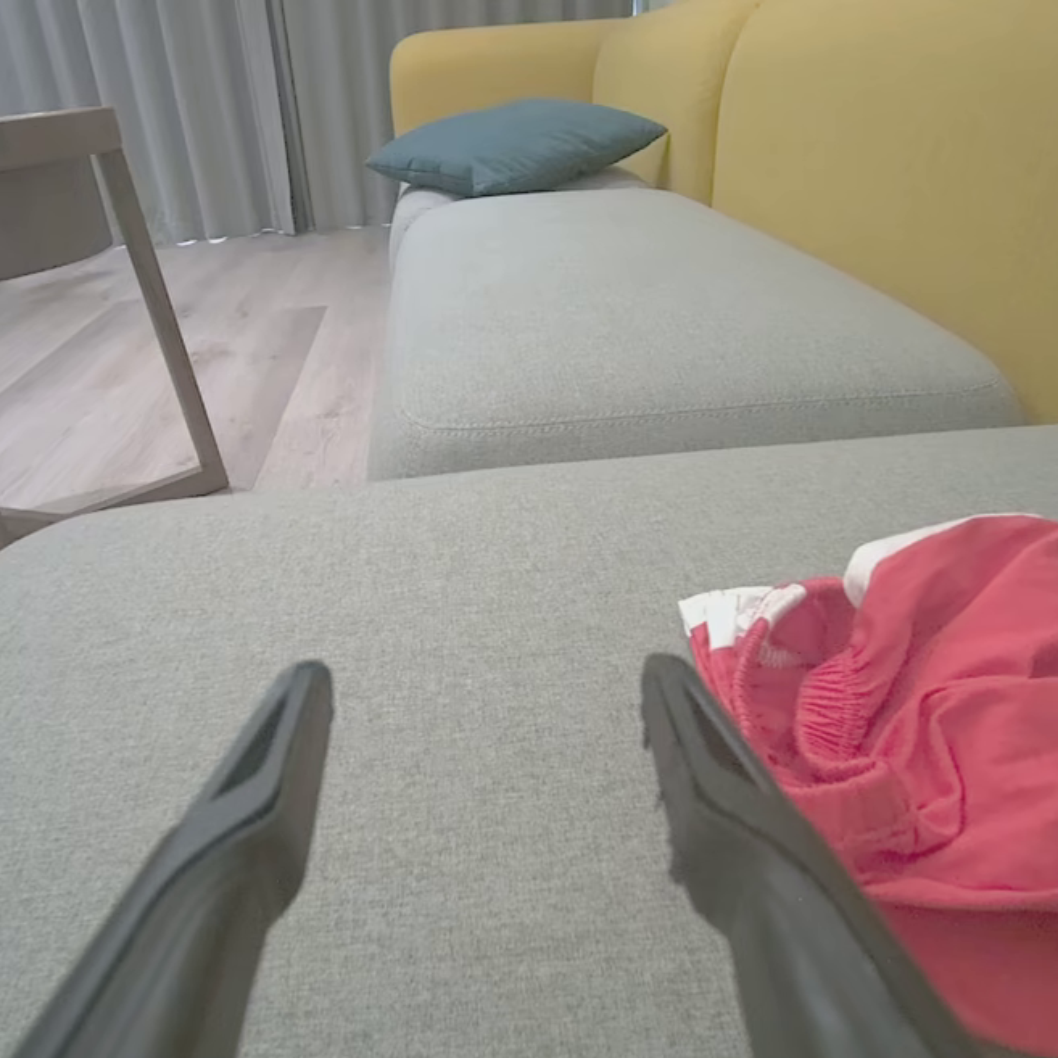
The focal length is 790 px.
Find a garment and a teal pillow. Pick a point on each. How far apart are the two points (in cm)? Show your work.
Garment: pixel (1023, 770), depth ≈ 19.5 cm
Teal pillow: pixel (522, 147), depth ≈ 154.4 cm
Difference in the image plane ≈ 96.8 cm
Depth difference = 154.4 - 19.5 = 134.9 cm
Distance = √(difference in the image plane² + depth difference²) = √(96.8² + 134.9²) = 166.0 cm
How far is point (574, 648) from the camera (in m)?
0.312
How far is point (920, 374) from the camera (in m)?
0.656
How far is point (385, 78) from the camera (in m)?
3.206
